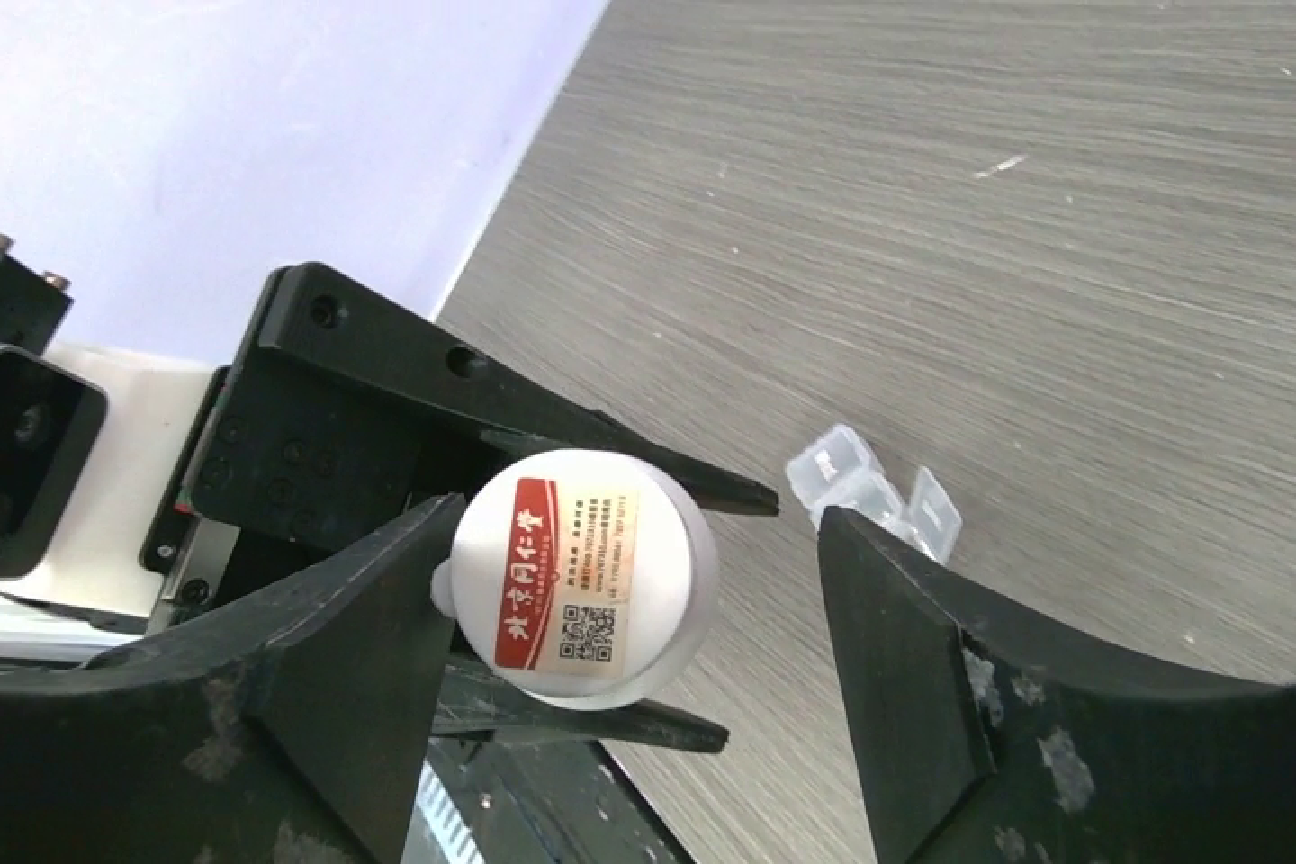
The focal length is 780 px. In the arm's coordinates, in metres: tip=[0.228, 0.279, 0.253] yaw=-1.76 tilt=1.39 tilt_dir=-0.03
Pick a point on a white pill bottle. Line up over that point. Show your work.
White pill bottle: at (576, 580)
Spot straight below the gripper: (1019, 675)
Error right in the picture ≈ 0.004 m
Error up in the picture ≈ -0.017 m (measured in the arm's xy plane; from this camera angle, the point appears above the landing spot)
Picture right, in the arm's axes = (cos(yaw), sin(yaw)) = (cos(-1.76), sin(-1.76)) = (-0.188, -0.982)
Picture up, in the arm's axes = (-sin(yaw), cos(yaw)) = (0.982, -0.188)
Move = error right * picture right + error up * picture up = 0.004 * (-0.188, -0.982) + (-0.017) * (0.982, -0.188) = (-0.017, -0.001) m
New position = tip + move = (0.228, 0.279) + (-0.017, -0.001) = (0.211, 0.278) m
Length of the move = sqrt((-0.017)^2 + (-0.001)^2) = 0.017 m
Lined up before moving (within 0.02 m)? 0.017 < 0.02, so yes
